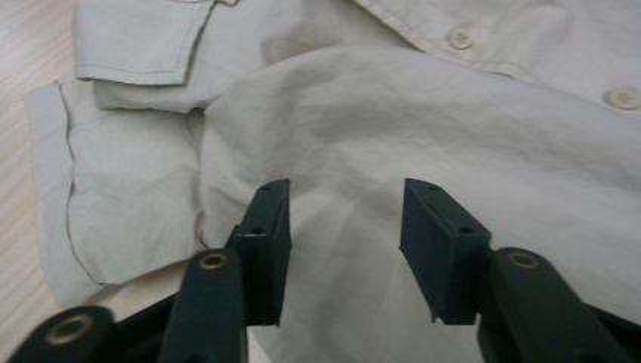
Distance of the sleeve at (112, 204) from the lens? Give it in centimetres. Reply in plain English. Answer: Along the camera's viewing axis, the sleeve at (112, 204) is 15 cm out.
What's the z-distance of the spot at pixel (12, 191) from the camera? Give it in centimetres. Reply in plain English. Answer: From the lens, the spot at pixel (12, 191) is about 16 cm away.
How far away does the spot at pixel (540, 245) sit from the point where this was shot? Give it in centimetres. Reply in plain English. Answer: Looking through the camera, the spot at pixel (540, 245) is about 10 cm away.
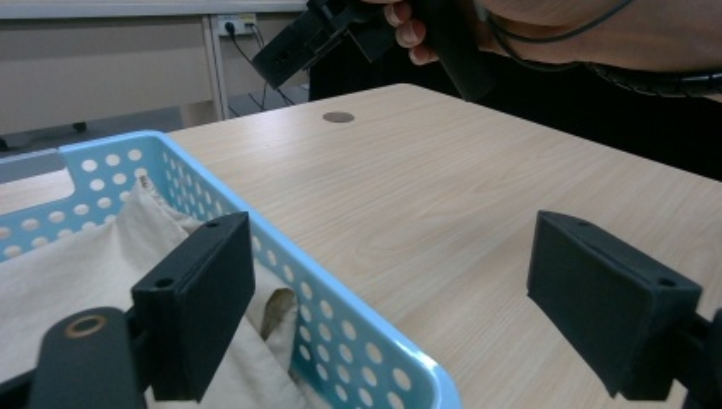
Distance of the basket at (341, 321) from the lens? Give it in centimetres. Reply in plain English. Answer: Along the camera's viewing axis, the basket at (341, 321) is 16 cm out.
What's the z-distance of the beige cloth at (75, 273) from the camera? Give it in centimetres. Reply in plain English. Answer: From the lens, the beige cloth at (75, 273) is about 21 cm away.
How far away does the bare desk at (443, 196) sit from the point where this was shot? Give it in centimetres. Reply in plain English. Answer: Looking through the camera, the bare desk at (443, 196) is about 39 cm away.
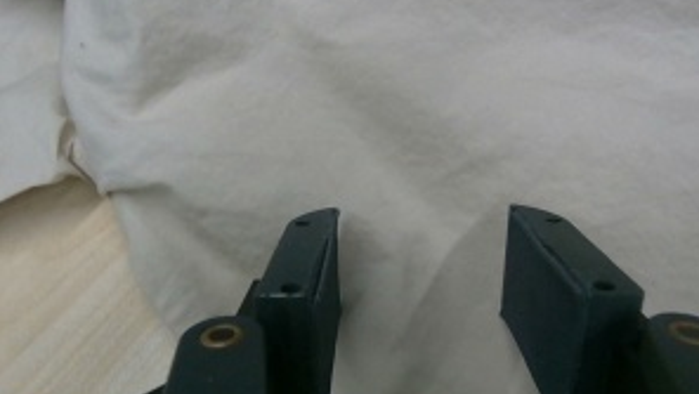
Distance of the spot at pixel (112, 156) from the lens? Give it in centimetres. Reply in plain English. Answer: Along the camera's viewing axis, the spot at pixel (112, 156) is 12 cm out.
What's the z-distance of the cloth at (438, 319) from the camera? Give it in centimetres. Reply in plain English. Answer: From the lens, the cloth at (438, 319) is about 11 cm away.
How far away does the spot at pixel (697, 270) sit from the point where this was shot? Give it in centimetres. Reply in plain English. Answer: Looking through the camera, the spot at pixel (697, 270) is about 9 cm away.
